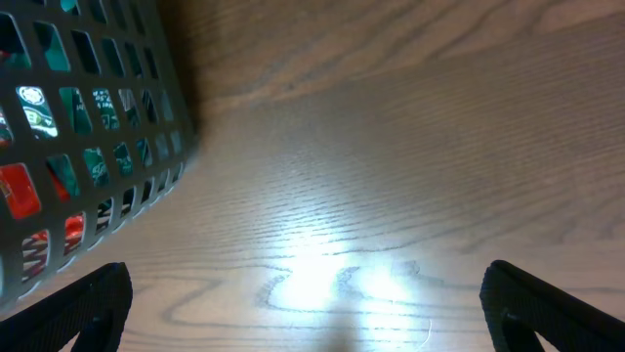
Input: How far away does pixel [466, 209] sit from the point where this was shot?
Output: 28.8 centimeters
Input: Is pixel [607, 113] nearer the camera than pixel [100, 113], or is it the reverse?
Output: Pixel [100, 113]
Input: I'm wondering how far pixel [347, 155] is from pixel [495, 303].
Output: 21.8 centimeters
